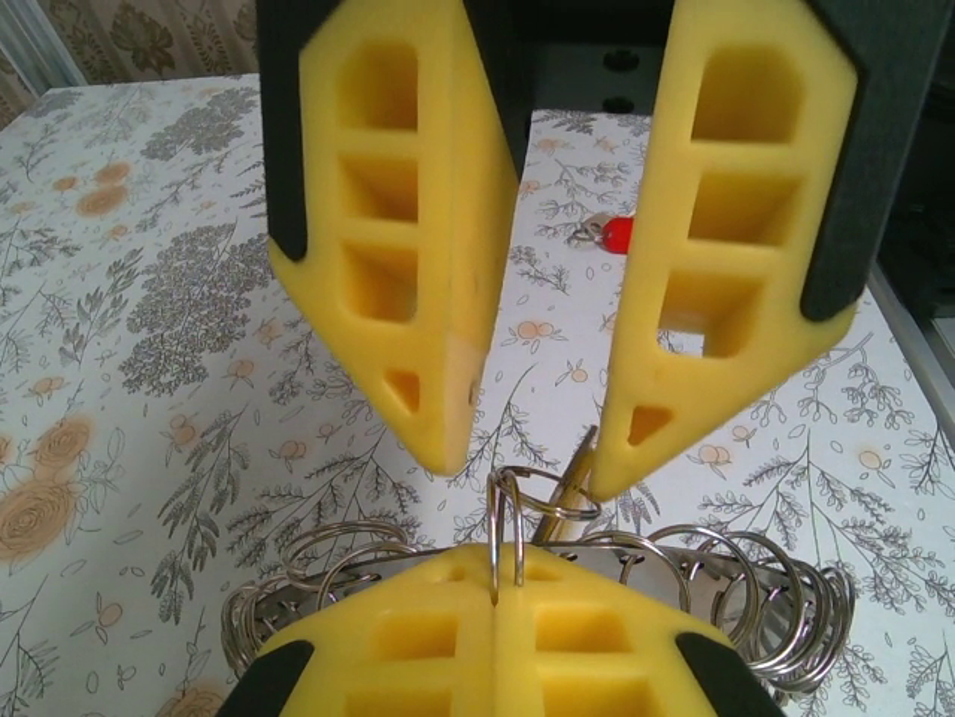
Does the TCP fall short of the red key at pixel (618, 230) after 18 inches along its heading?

No.

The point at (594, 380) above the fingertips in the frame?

Yes.

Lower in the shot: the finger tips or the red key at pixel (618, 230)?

The finger tips are lower in the shot.

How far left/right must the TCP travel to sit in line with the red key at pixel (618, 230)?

About 3.2 inches to the right.

